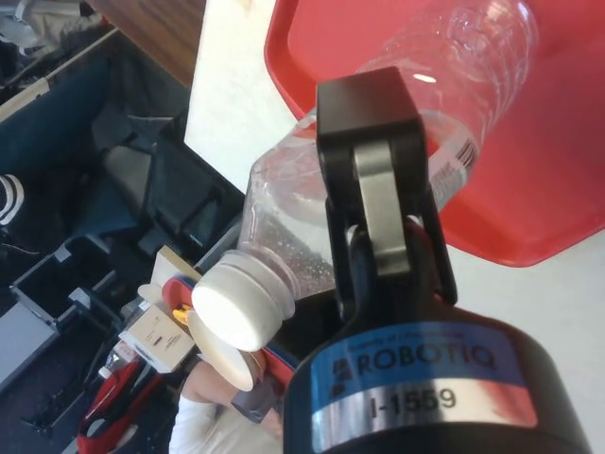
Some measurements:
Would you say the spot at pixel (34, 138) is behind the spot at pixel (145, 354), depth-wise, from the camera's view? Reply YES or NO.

YES

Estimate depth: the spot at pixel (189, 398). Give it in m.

1.74

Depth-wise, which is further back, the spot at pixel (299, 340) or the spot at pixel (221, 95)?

spot at pixel (299, 340)

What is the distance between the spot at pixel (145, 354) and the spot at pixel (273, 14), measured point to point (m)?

1.15

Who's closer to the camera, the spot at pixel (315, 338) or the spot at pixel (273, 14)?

spot at pixel (273, 14)

